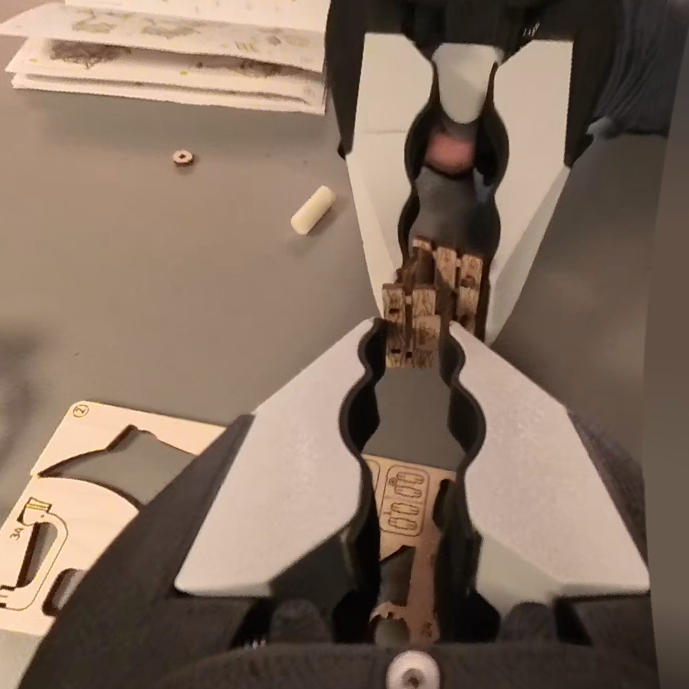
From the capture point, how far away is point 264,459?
3.38 inches

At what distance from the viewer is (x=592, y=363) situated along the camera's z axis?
7.28 inches

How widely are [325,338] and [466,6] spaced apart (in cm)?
12.7

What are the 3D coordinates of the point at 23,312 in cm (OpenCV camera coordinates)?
(-12.3, -1.1, 20.4)

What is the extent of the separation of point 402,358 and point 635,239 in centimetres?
16.9

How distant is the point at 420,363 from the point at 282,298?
8.1 cm

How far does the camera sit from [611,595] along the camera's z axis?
56 mm

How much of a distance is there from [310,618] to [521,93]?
160mm

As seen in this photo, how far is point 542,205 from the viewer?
143mm

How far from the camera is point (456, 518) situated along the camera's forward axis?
149 millimetres

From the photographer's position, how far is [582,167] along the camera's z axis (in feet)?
0.84

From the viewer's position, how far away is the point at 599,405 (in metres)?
0.17

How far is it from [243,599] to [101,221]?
21.3 cm

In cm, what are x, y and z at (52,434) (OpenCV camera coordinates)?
(-9.9, 3.2, 17.5)

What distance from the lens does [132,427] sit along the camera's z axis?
0.17m

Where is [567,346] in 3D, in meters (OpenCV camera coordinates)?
(0.100, 0.001, 0.190)

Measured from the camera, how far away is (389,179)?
6.08 inches

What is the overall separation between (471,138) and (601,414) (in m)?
0.13
